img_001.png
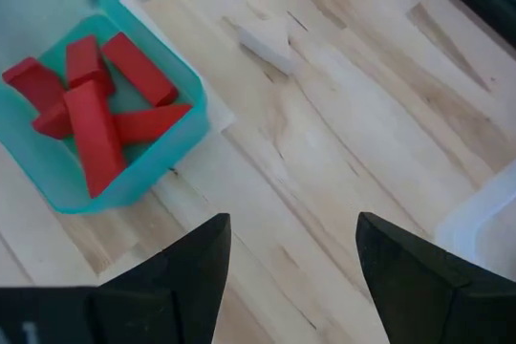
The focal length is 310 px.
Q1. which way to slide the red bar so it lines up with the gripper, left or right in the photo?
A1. right

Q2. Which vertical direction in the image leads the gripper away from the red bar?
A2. down

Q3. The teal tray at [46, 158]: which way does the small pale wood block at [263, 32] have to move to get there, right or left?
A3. left

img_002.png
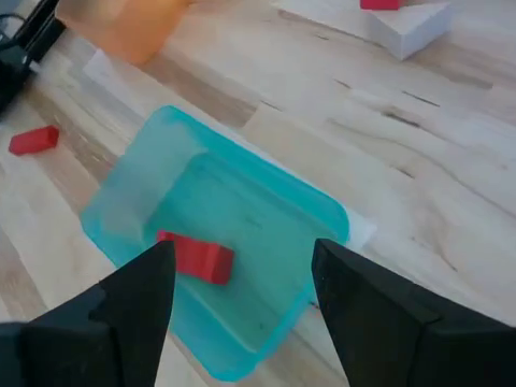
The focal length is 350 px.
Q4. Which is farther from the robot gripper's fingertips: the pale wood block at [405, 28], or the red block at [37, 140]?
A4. red block

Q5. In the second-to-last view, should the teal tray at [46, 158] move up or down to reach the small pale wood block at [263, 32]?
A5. up

